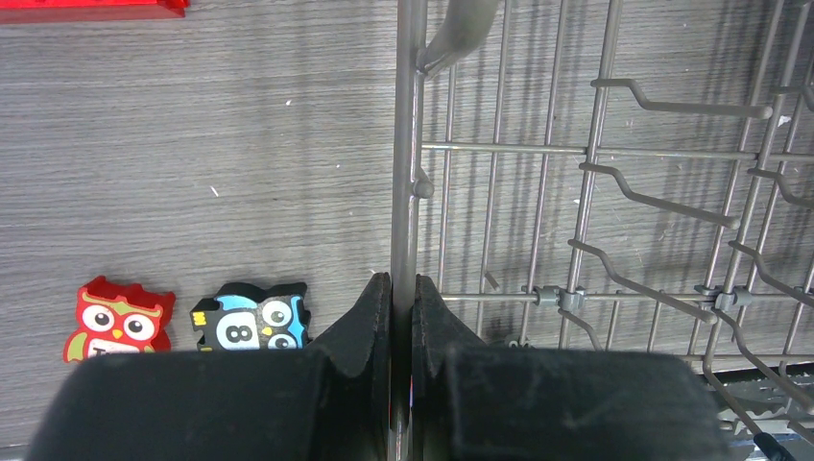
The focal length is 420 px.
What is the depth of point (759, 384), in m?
0.319
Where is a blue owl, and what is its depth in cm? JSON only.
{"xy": [252, 317], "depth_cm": 25.3}
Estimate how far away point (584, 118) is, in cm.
25.5
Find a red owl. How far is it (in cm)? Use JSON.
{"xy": [123, 312], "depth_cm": 24.5}
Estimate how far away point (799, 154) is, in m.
0.271
